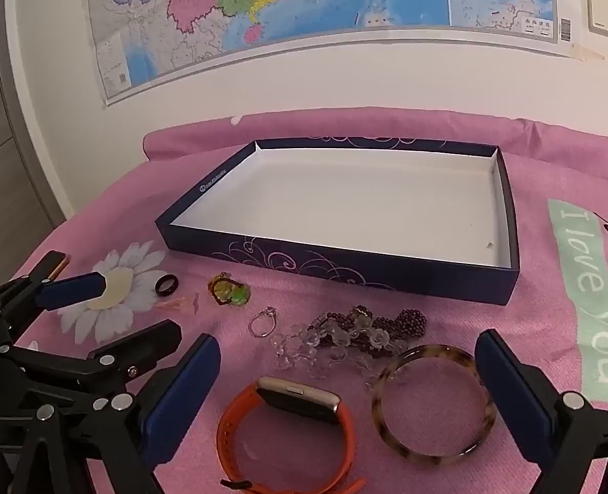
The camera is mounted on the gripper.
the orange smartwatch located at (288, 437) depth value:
13.6 cm
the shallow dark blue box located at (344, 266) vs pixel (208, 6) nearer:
The shallow dark blue box located at (344, 266)
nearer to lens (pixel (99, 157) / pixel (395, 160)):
Pixel (395, 160)
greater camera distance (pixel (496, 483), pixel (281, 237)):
Pixel (281, 237)
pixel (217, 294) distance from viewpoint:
22.0 cm
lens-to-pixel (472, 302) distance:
17.3 cm
